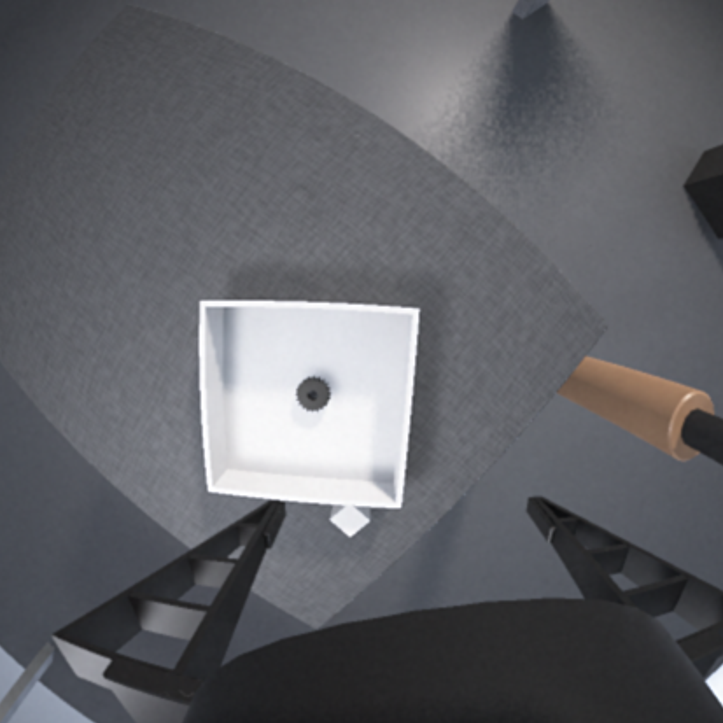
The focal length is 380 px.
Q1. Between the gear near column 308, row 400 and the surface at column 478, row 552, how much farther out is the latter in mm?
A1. 1014

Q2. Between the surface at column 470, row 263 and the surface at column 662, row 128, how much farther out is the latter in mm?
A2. 743

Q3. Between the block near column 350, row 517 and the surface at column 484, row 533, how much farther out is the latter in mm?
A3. 999

